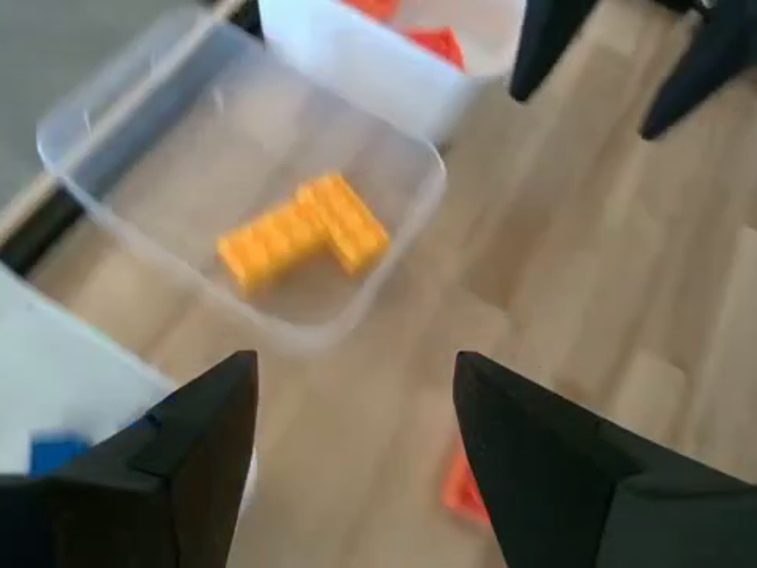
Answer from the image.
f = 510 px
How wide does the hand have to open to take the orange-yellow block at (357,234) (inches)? 1.2 inches.
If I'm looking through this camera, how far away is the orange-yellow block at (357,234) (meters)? 0.324 meters.
